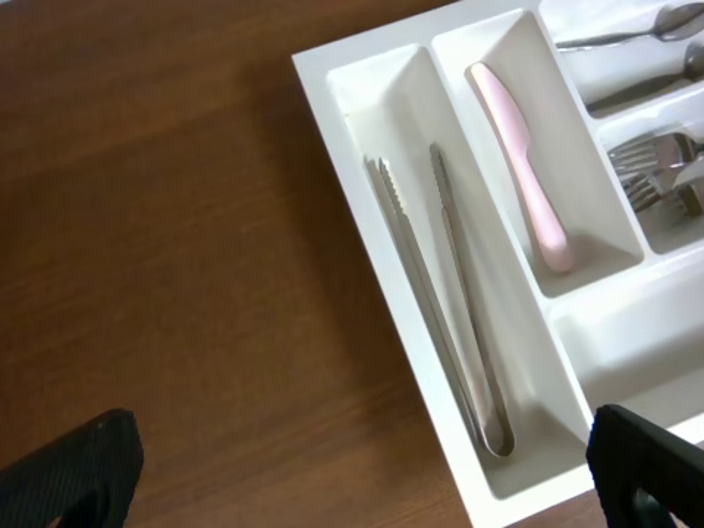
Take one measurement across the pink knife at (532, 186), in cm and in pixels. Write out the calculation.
Actual size ≈ 17.2 cm
Edges: (484, 65), (566, 270)
Size in pixels = √((566 − 484)² + (270 − 65)²) = 221 px
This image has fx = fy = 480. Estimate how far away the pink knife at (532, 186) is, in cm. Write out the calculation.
Depth = focal length × actual size ÷ size in pixels = 480 × 17.2 ÷ 221 = 37.4 cm
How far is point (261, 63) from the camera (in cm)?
37.9
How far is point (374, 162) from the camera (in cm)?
36.5
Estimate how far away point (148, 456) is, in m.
0.333
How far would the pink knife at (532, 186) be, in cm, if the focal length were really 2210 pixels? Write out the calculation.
Depth = focal length × actual size ÷ size in pixels = 2210 × 17.2 ÷ 221 = 172.0 cm
